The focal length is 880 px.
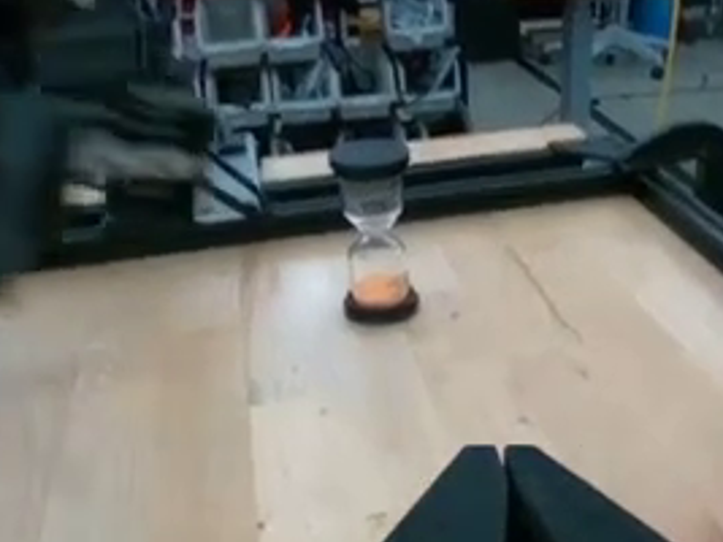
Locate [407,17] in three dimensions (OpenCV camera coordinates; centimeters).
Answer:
(11.6, -61.3, 217.6)

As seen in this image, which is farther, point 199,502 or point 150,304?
point 150,304

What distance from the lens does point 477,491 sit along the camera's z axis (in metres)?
0.088

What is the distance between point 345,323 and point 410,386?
0.080 metres

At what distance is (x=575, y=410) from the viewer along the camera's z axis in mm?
429

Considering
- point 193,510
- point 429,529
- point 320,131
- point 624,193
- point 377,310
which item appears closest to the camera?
point 429,529

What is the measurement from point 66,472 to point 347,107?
72.36 inches

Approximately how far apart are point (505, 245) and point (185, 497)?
308 millimetres

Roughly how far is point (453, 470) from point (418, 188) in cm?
58.8

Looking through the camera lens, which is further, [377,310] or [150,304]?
[150,304]

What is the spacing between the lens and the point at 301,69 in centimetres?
220.1

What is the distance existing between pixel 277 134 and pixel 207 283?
165.0cm

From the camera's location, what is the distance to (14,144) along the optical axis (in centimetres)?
30.7

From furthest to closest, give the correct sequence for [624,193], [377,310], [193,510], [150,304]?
[624,193]
[150,304]
[377,310]
[193,510]

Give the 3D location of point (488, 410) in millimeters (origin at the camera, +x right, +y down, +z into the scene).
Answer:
(65, 71, 436)

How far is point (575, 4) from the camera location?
2455 mm

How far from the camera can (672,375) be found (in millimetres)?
449

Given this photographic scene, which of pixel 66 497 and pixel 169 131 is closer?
pixel 169 131

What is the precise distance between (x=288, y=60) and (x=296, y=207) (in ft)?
5.253

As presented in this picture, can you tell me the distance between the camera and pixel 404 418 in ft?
1.430

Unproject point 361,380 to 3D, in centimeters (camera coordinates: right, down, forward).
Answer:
(0.1, 6.0, 47.1)

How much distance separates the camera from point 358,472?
40.2 centimetres

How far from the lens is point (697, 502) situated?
361 millimetres
